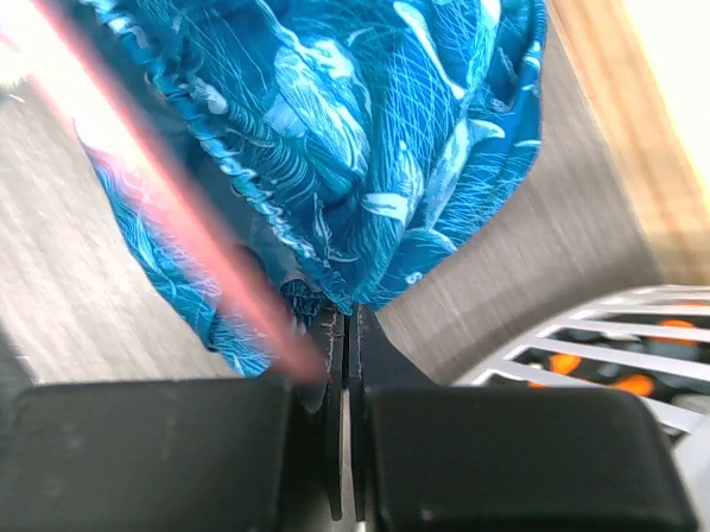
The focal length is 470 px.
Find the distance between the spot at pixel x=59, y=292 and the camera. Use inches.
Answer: 8.7 in
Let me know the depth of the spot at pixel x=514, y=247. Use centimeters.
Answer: 27.5 cm
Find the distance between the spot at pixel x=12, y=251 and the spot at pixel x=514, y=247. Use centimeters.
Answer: 26.2 cm
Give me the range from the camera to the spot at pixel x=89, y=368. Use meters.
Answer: 0.224 m
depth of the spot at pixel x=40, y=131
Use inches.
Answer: 8.6 in
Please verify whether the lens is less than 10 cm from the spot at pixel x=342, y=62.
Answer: No
